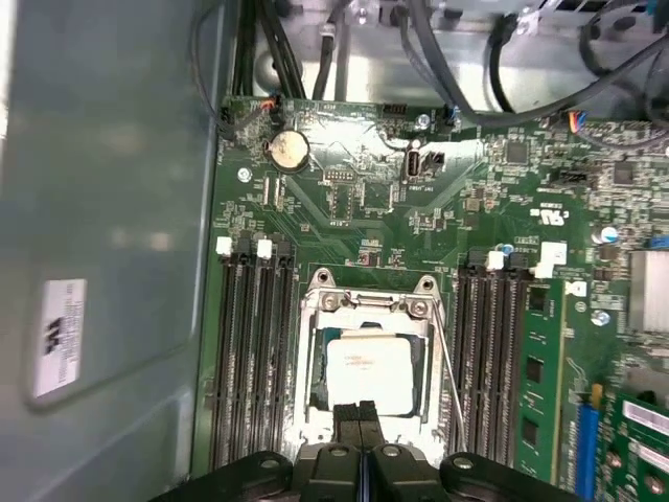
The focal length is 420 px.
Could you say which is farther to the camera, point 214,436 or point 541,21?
point 541,21

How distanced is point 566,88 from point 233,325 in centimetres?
23.1

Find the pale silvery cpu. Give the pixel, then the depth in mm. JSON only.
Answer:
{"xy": [372, 372], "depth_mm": 211}

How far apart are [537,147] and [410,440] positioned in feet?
0.556

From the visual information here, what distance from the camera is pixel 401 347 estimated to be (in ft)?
0.693

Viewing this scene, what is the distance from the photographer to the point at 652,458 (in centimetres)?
17.2

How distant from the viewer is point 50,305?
107 millimetres

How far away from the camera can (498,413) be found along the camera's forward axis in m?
0.214

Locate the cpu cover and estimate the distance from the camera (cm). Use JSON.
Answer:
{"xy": [365, 305], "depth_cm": 21.5}

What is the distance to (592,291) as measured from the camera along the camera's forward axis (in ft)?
0.719

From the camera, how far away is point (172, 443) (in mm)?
205

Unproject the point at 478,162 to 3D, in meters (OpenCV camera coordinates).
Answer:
(0.079, -0.050, 0.223)

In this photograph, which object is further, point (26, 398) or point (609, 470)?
point (609, 470)

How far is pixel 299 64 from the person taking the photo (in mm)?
245

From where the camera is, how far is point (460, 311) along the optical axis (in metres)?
0.217

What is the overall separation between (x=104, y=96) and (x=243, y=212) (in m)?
0.104

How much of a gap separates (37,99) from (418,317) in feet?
0.582

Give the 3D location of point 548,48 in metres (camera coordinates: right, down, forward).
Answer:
(0.126, -0.121, 0.240)

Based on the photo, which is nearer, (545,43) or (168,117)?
(168,117)
